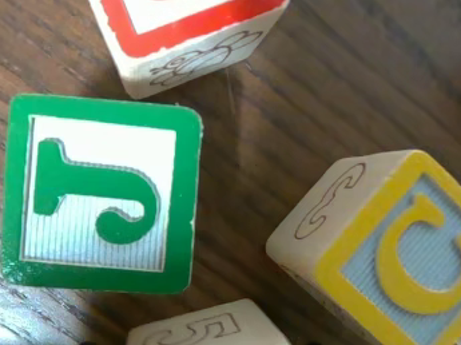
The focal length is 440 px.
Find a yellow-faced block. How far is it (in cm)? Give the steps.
Position in the image: (389, 242)
Edge pixels: (343, 312), (455, 181)
Size in the image = √((455 − 343)² + (312 − 181)²) = 172 px
Actual size ≈ 3.0 cm
Distance from the camera = focal length × actual size / size in the image = 440 × 3.0 / 172 = 7.7 cm
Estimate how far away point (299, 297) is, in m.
0.10
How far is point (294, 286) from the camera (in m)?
0.10
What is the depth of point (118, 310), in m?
0.10
